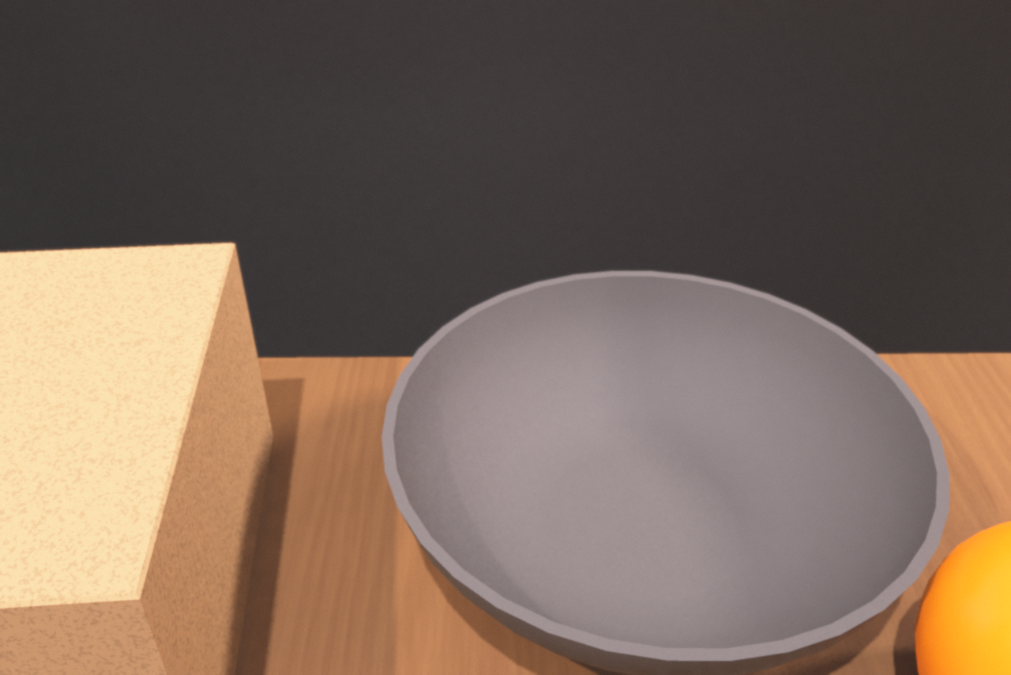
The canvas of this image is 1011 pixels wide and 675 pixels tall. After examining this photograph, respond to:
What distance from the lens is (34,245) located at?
2.061ft

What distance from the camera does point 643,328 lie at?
31.9 cm

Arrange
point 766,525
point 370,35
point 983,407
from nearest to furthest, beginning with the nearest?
point 766,525 < point 983,407 < point 370,35

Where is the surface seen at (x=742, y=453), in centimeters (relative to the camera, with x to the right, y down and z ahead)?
(7.4, 3.6, 30.0)

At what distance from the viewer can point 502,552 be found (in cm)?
26.7

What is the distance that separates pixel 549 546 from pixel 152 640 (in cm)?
12.1

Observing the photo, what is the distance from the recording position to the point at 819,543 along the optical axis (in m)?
0.267

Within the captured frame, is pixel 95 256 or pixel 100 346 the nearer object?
pixel 100 346

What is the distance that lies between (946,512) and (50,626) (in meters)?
0.197

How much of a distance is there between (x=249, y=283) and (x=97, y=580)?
488 mm

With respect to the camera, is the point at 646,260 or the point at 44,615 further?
the point at 646,260

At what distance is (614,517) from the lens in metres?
0.282

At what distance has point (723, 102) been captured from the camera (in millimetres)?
573

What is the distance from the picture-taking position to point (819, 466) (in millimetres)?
285

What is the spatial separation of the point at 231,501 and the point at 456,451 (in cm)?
6.7

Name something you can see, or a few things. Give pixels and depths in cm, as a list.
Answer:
- bowl (664,472): 29.6 cm

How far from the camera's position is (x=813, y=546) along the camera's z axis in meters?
0.267

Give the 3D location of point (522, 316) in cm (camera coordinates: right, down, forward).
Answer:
(0.5, -0.7, 30.9)
